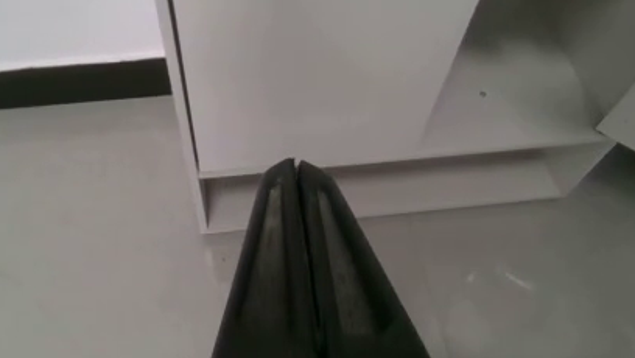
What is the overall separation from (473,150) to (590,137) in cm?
15.1

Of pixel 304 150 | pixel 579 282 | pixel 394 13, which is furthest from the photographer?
pixel 579 282

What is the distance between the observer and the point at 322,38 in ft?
1.527

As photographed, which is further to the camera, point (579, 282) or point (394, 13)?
point (579, 282)

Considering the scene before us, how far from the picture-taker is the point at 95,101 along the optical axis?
800 mm

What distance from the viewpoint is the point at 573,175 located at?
0.787 metres

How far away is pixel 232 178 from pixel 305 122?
0.218 m

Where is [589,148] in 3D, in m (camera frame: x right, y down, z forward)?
(0.366, -0.041, 0.744)

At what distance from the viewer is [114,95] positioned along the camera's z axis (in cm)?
80.0

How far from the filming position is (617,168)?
2.856 feet

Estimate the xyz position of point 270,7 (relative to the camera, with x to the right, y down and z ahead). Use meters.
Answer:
(-0.042, -0.143, 0.425)

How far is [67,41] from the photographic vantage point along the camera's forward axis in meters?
0.717

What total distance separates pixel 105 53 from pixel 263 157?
35.2 centimetres

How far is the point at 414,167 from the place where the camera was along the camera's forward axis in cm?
78.7

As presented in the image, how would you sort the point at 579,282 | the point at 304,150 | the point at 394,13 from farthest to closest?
1. the point at 579,282
2. the point at 304,150
3. the point at 394,13

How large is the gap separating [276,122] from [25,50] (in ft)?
1.468

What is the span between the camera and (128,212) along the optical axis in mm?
707

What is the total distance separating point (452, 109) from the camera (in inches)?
27.18

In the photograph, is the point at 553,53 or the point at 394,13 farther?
the point at 553,53

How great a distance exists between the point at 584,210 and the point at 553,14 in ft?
0.968

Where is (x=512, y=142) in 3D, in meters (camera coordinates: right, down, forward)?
(0.241, -0.045, 0.674)

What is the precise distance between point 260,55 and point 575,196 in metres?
0.597

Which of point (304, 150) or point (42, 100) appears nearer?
point (304, 150)
